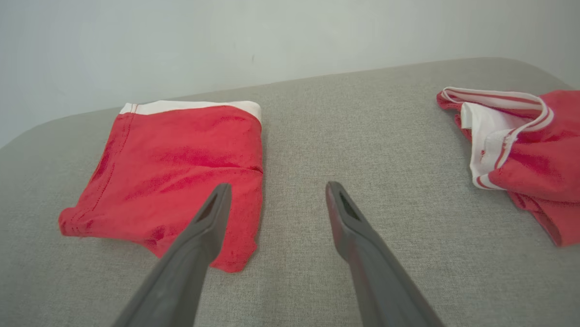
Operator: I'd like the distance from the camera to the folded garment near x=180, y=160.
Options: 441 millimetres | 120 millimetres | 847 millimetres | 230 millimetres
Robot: 230 millimetres
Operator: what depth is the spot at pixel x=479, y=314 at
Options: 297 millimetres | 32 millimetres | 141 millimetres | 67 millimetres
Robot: 141 millimetres
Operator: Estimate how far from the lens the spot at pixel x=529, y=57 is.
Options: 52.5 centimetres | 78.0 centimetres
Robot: 52.5 centimetres
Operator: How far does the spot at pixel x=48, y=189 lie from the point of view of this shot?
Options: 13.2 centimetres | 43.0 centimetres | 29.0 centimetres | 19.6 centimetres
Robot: 29.0 centimetres
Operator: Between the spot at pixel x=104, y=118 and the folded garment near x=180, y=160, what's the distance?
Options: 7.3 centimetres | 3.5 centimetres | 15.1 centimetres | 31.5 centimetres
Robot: 31.5 centimetres
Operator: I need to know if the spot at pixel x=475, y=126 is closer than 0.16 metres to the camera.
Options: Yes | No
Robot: No
